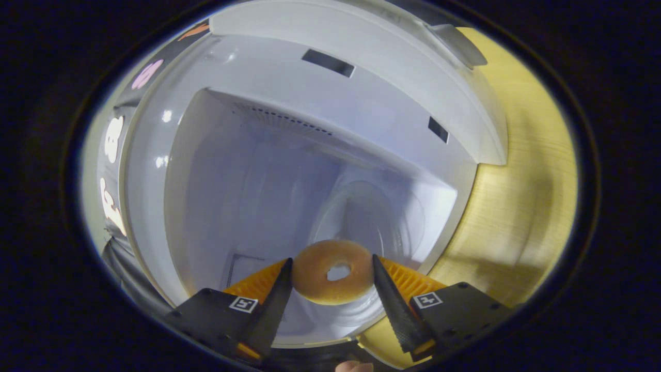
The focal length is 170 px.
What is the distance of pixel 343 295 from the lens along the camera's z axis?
0.10 meters

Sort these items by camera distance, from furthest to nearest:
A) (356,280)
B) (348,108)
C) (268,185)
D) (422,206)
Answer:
(268,185)
(422,206)
(356,280)
(348,108)

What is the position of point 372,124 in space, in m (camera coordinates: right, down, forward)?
(0.020, -0.036, 0.074)

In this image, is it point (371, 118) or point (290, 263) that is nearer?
point (371, 118)

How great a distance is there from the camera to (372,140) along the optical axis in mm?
77

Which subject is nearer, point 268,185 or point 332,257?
point 332,257

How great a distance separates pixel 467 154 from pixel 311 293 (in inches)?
6.98

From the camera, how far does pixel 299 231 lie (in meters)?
0.31

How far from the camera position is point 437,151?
0.09 meters

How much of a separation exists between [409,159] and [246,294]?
0.439 feet

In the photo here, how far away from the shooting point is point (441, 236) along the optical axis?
11.7cm

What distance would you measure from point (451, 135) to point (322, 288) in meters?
0.16

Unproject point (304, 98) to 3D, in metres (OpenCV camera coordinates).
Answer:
(-0.012, -0.045, 0.061)

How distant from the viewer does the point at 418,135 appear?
8.3 centimetres

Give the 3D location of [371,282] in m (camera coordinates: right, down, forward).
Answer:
(0.032, 0.085, 0.112)

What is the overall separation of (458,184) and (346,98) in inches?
4.56

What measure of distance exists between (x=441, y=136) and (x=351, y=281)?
134mm

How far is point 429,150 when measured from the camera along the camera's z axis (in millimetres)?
89

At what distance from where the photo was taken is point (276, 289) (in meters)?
0.08

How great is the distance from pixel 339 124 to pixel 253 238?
308mm

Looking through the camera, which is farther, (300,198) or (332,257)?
(300,198)

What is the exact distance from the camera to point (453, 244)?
0.441 feet

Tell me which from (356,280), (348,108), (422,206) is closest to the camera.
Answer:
(348,108)
